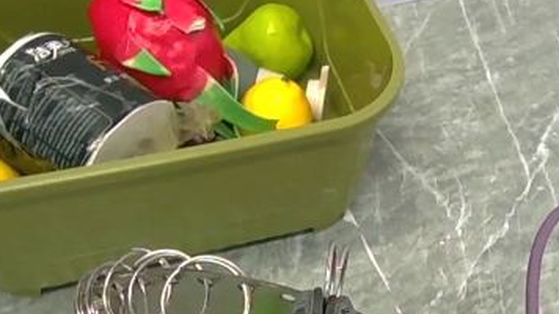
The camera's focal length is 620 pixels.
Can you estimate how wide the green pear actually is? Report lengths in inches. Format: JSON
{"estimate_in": 2.9}
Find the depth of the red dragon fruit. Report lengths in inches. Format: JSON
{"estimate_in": 18.6}
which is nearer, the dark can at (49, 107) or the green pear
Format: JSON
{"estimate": "dark can"}
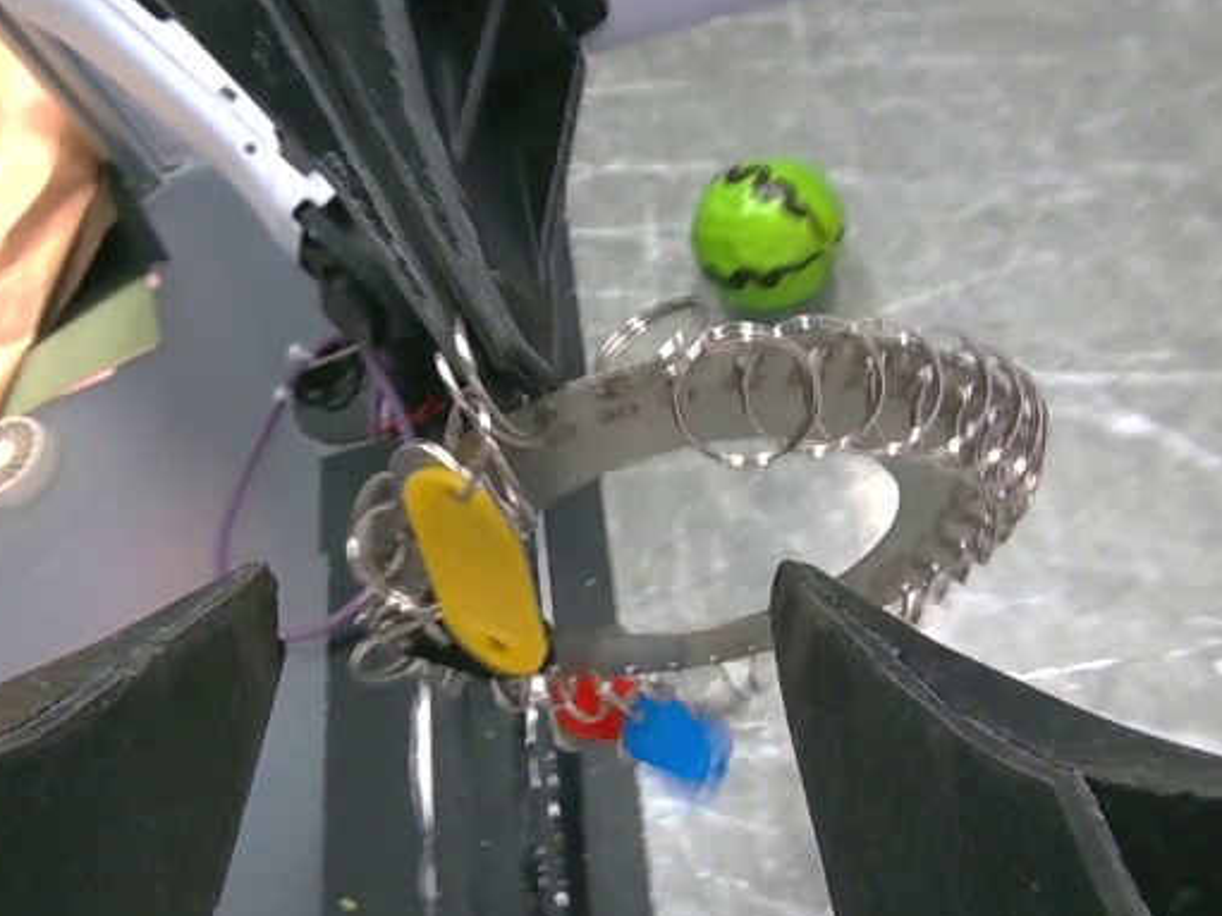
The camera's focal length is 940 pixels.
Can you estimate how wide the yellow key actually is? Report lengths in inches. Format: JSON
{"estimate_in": 0.7}
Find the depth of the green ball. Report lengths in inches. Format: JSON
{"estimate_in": 18.9}
